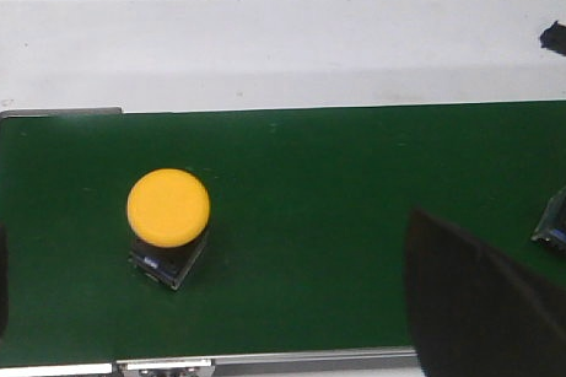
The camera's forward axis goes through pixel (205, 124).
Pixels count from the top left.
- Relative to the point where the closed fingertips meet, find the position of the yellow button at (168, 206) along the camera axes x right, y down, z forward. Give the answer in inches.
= [-0.7, 0.3, 6.8]
